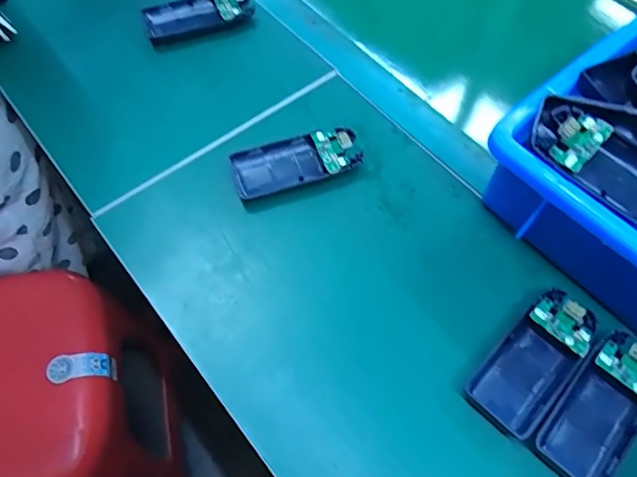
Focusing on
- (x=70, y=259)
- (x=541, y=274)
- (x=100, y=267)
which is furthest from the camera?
(x=100, y=267)

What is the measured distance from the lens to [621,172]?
1.050ft

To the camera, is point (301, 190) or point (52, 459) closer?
point (301, 190)

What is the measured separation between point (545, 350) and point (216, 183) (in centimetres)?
26.8

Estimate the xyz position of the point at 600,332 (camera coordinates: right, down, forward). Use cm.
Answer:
(18.9, 6.3, 33.4)

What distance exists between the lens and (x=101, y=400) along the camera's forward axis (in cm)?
60.1

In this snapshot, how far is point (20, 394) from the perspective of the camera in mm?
586

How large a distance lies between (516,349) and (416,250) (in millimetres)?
99

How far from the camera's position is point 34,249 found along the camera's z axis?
0.663 metres

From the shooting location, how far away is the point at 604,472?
29.7cm

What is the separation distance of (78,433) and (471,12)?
1190mm

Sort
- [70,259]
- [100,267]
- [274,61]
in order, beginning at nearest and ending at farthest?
[274,61]
[70,259]
[100,267]

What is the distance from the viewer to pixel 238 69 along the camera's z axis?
1.692 ft

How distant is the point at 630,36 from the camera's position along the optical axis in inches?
15.44

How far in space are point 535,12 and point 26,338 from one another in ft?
4.054

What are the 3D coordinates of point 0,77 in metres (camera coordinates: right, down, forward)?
(-0.300, -0.152, 0.471)

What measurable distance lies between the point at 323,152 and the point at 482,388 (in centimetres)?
20.8

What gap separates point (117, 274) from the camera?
1.186 metres

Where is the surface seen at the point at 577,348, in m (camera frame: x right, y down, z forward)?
(0.170, 0.072, 0.327)

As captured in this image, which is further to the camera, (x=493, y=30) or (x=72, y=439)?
(x=493, y=30)

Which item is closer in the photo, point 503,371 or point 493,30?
point 503,371

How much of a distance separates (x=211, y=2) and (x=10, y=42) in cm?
19.2

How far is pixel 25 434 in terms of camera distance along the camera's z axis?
0.564m
